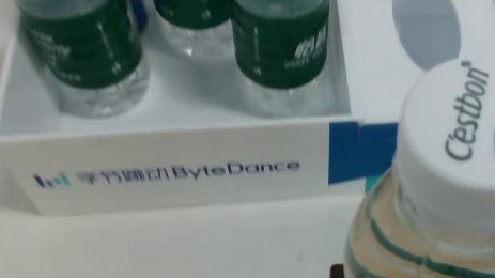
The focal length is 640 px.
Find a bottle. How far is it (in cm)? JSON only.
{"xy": [77, 20], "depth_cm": 36.1}
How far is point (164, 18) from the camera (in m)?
0.436
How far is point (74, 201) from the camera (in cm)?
39.1
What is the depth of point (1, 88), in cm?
35.3
